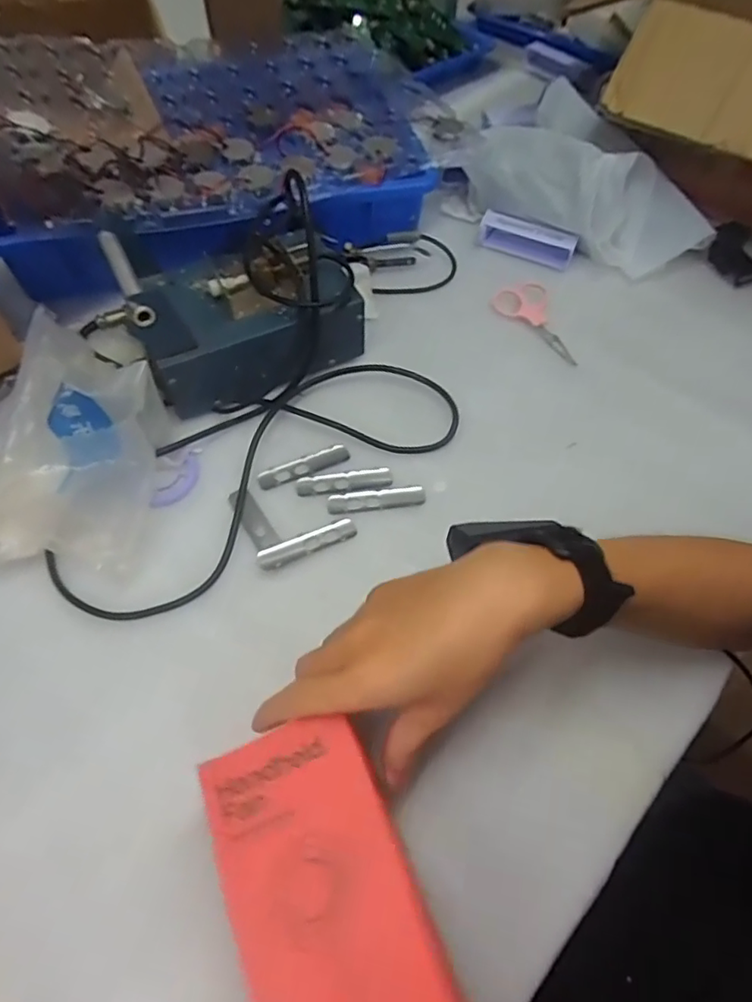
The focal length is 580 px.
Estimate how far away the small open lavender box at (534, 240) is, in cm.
61.0
